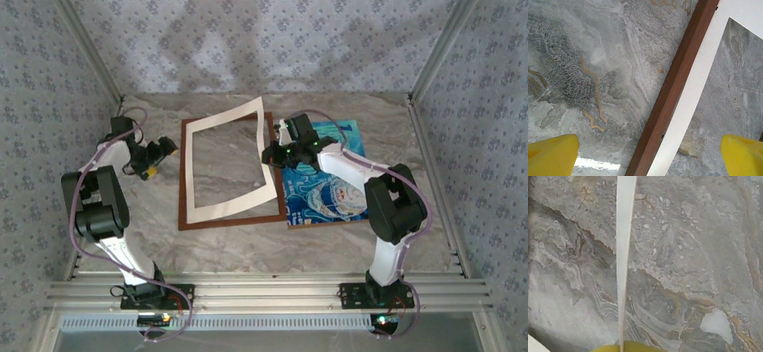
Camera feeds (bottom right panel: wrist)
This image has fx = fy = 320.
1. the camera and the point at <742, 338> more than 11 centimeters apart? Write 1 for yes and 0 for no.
1
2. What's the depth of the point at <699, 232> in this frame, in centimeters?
approximately 20.4 centimeters
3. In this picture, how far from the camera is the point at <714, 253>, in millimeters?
approximately 198 millimeters
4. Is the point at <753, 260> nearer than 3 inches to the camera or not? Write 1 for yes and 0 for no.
0
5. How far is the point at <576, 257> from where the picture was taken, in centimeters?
approximately 27.6 centimeters
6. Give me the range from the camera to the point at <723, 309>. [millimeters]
approximately 197 millimeters
